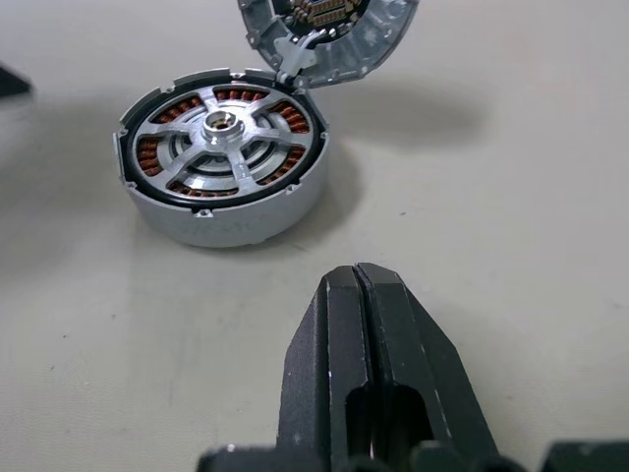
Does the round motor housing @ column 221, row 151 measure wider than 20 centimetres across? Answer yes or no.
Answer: No
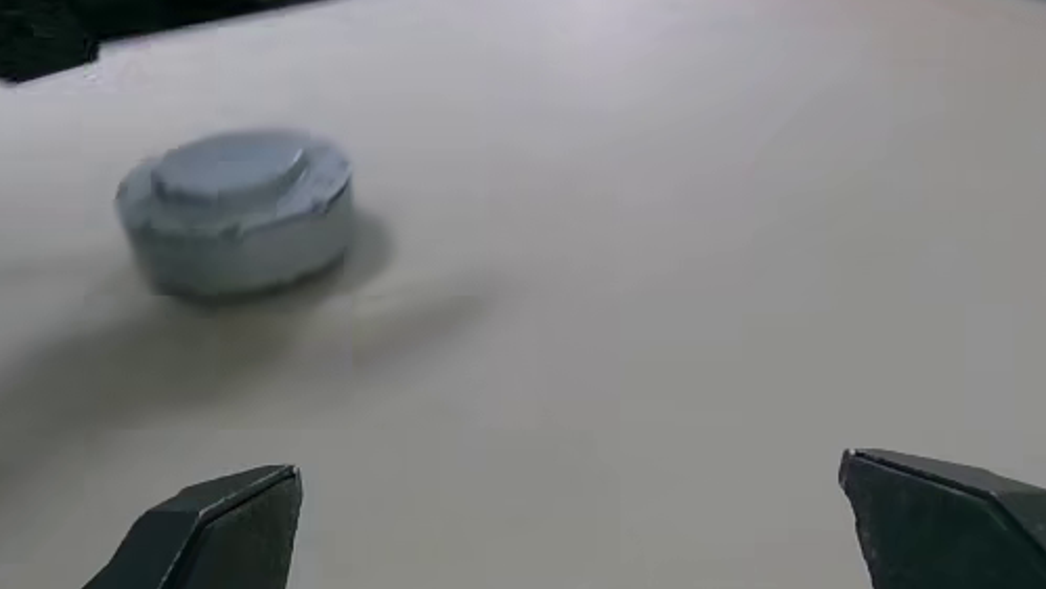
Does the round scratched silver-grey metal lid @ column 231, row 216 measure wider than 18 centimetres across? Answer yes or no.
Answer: No
